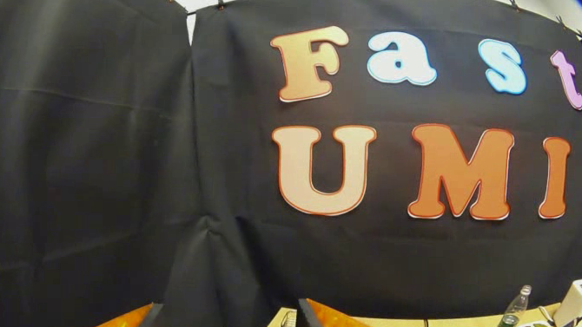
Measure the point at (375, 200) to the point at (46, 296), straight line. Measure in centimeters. 88.9 centimeters
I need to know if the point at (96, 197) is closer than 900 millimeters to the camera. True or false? True
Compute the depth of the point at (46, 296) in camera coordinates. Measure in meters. 0.331 meters
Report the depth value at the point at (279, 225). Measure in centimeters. 89.7 centimeters
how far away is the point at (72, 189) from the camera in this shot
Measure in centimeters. 45.2 centimeters
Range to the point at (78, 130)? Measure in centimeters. 47.9 centimeters
